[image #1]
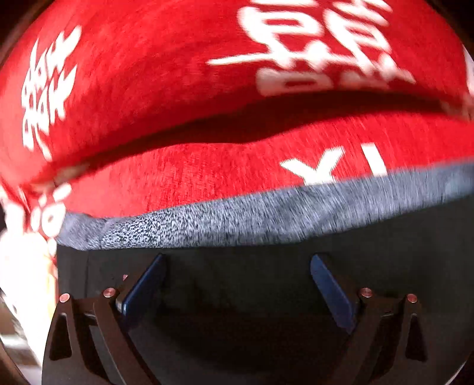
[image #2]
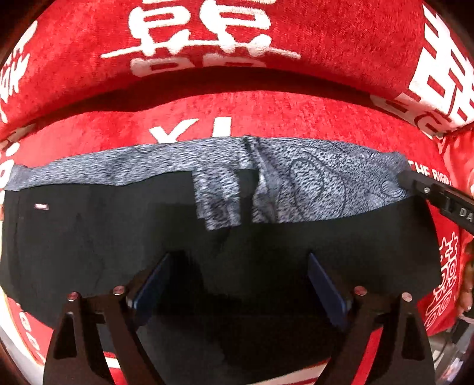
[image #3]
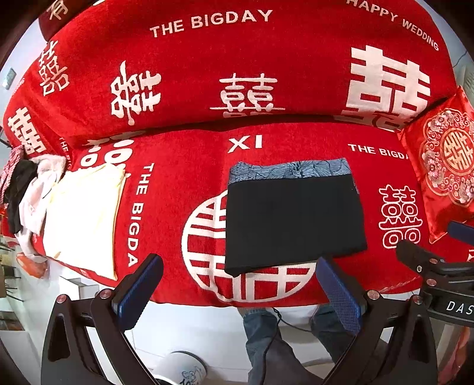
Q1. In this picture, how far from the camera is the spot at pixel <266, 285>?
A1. ~14.5 inches.

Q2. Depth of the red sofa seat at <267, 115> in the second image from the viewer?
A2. ~7.0 inches.

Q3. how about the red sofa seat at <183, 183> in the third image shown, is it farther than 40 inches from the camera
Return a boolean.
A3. False

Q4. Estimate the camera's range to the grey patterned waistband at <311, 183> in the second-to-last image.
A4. ~4.9 inches.

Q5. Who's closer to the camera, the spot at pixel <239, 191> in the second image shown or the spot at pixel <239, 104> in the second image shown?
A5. The spot at pixel <239, 191> in the second image shown.

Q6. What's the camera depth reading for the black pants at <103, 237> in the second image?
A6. ~4.9 inches.

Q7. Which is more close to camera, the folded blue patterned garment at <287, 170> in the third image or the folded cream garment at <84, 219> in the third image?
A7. The folded blue patterned garment.

